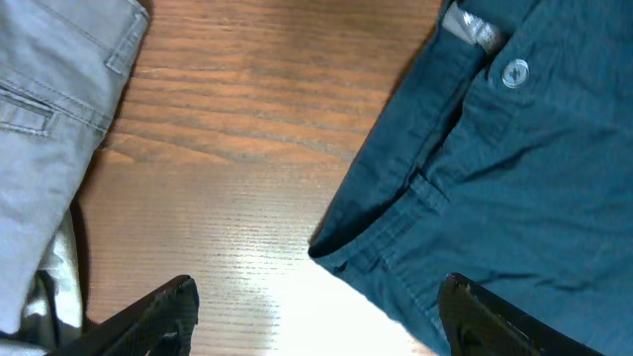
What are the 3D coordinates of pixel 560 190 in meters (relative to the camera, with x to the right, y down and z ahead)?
(0.195, 0.010, 0.257)

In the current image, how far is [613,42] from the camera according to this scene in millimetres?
244

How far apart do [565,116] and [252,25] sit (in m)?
0.252

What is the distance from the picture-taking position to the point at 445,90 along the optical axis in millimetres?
245

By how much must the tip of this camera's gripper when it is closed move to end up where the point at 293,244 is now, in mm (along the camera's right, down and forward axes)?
(-20, 20, 165)

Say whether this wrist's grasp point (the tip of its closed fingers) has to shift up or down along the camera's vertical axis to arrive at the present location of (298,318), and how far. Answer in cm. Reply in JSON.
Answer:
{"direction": "down", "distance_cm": 8.4}

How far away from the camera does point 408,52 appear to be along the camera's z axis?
24.3cm

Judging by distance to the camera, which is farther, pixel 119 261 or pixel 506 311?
pixel 119 261

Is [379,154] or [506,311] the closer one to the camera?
[506,311]

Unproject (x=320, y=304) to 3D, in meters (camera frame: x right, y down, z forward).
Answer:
(0.002, 0.105, 0.267)

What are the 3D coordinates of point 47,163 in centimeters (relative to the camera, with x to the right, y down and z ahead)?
(-17.9, -1.0, 21.0)

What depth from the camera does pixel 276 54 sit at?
0.791 feet

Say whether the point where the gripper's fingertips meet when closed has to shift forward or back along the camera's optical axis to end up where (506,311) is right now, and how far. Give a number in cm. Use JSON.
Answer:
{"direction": "back", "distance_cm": 2.6}

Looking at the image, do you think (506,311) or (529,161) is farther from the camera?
(529,161)

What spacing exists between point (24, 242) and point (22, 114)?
0.085 metres

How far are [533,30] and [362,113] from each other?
14.4 cm

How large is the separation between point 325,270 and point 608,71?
271 millimetres

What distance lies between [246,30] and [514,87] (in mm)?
208

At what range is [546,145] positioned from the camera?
0.829 ft

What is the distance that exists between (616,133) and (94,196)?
0.417 m

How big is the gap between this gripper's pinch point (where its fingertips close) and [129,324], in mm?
49

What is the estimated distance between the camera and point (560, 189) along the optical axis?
0.843 feet

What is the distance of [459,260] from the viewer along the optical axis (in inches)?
10.09

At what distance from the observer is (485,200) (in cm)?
25.3

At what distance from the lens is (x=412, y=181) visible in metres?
0.247
